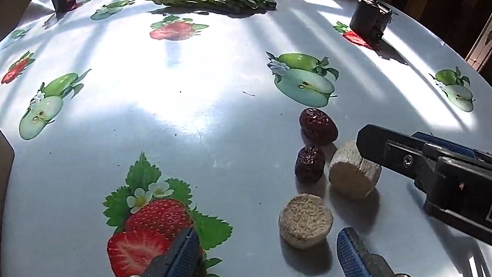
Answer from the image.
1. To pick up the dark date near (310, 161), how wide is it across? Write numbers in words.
Two centimetres.
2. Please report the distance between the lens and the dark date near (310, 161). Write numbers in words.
Fifteen centimetres.
